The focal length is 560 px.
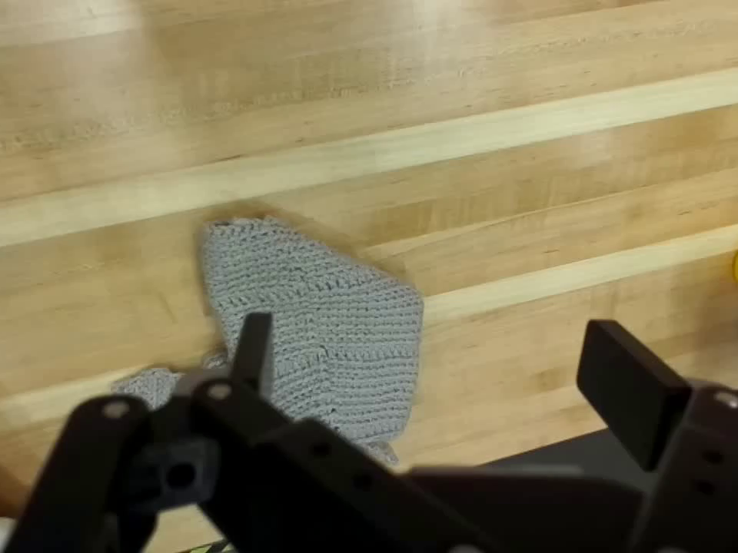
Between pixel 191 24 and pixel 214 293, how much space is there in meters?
0.16

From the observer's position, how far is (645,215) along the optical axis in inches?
18.53

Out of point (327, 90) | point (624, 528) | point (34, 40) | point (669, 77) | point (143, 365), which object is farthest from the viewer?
point (669, 77)

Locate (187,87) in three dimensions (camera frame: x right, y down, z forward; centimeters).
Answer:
(-10.3, -10.7, 31.3)

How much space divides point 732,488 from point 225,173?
0.31 meters

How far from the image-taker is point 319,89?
1.111 feet

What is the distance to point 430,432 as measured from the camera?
51.0 cm

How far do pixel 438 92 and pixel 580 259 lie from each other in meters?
0.19

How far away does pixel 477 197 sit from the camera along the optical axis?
0.41 meters

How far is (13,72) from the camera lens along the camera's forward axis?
281 mm

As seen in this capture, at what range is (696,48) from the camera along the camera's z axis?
0.41 metres

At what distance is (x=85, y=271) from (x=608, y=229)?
38.8cm

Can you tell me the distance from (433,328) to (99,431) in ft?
1.22

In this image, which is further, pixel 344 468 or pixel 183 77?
pixel 183 77

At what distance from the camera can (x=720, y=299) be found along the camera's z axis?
1.799 ft

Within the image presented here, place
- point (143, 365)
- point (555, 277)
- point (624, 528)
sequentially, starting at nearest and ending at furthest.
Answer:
point (624, 528) < point (143, 365) < point (555, 277)

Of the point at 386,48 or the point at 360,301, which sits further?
the point at 360,301

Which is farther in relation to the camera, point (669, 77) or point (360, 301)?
point (669, 77)

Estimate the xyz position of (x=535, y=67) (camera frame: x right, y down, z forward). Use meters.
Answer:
(0.109, -0.137, 0.381)

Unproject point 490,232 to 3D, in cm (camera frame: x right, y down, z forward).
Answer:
(9.0, -3.3, 43.0)

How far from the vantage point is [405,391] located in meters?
0.44

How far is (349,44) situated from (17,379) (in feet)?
0.99

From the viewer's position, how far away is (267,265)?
35.8cm
